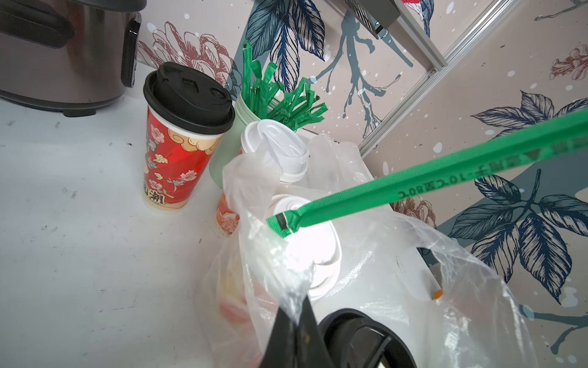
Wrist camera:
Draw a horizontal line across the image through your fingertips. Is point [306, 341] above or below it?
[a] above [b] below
[b] below
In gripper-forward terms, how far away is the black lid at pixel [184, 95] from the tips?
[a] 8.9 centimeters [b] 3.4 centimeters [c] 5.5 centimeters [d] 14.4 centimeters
[d] 14.4 centimeters
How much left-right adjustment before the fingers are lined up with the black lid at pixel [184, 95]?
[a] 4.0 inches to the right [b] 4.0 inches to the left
[b] 4.0 inches to the left
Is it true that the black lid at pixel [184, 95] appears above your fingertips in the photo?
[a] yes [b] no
[a] yes
